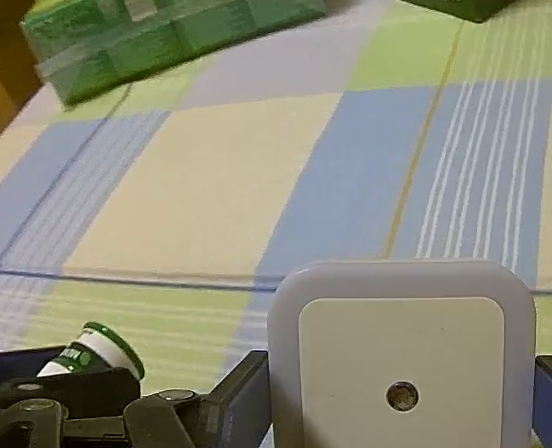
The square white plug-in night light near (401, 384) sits 0.128 m from the camera.
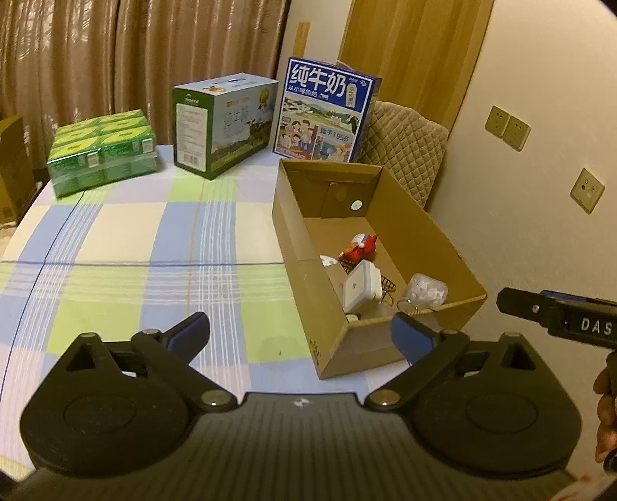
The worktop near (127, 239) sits 0.443 m from the camera.
